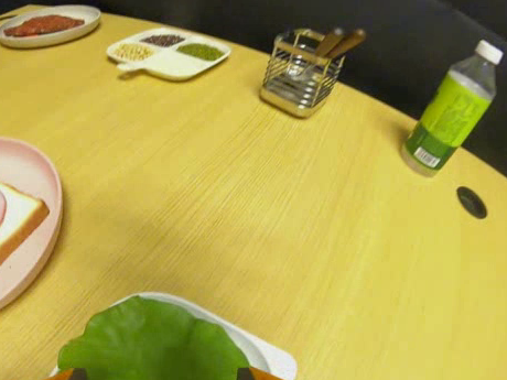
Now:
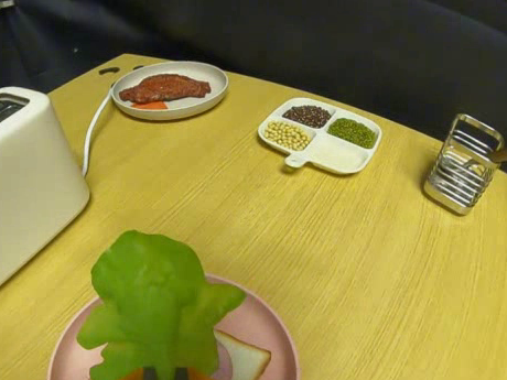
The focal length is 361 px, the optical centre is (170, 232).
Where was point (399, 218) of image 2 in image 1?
[224, 113]
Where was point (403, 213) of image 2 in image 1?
[231, 109]
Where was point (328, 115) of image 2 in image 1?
[182, 40]
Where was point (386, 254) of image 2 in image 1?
[198, 140]
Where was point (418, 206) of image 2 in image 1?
[249, 106]
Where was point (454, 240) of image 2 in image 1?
[286, 137]
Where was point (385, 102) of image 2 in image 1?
[252, 36]
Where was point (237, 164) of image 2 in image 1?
[81, 75]
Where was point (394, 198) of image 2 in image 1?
[224, 99]
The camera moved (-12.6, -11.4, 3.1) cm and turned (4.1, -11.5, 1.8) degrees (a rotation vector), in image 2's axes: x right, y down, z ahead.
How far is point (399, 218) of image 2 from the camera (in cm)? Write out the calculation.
Same point in image 1: (224, 113)
Lens distortion: too large to triangulate
Depth ≈ 35.7 cm
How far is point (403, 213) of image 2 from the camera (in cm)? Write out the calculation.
Same point in image 1: (231, 109)
Lens distortion: too large to triangulate
Depth ≈ 36.0 cm
